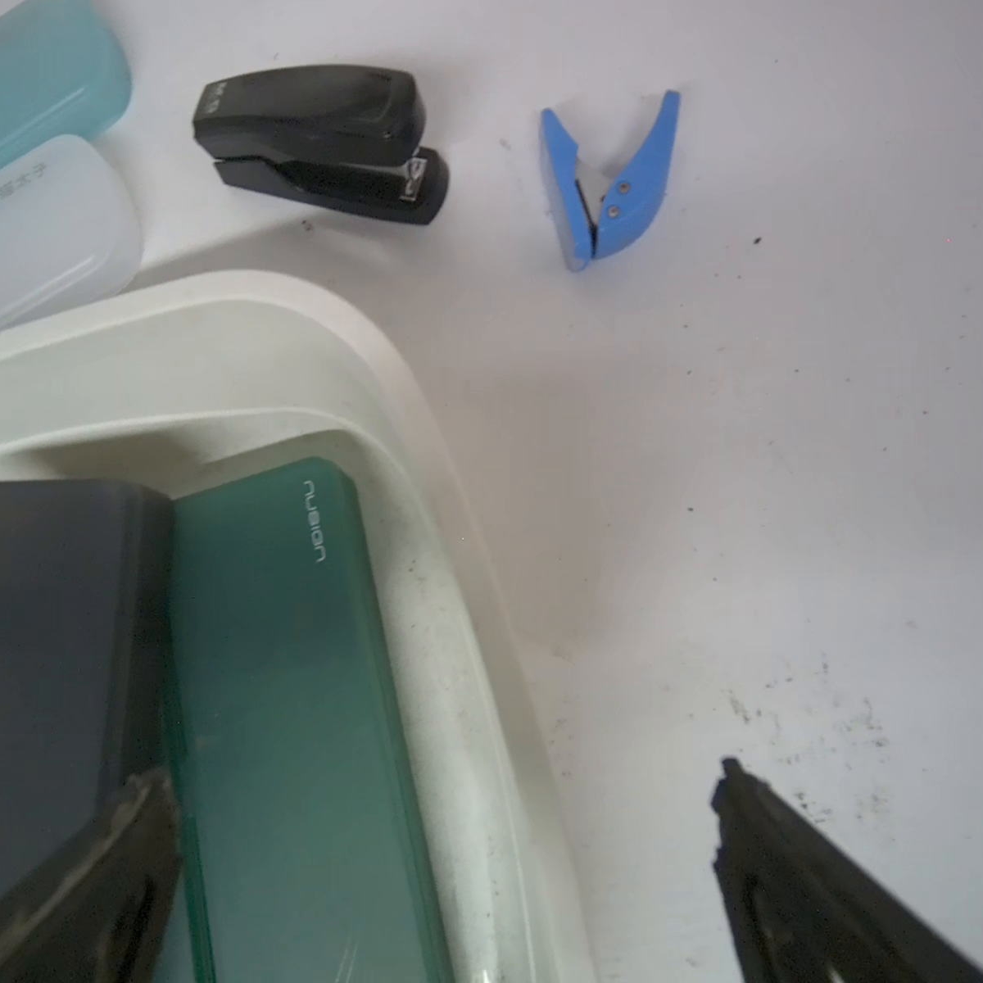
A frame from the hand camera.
[request] If the picture were rotated 90 degrees clockwise, would the black stapler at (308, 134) appear above or below the blue clip?
[reply] above
[request] If a box is put right beside the blue clip on its left-hand side in the picture, is it horizontally closer to the black stapler than the blue clip is?
[reply] yes
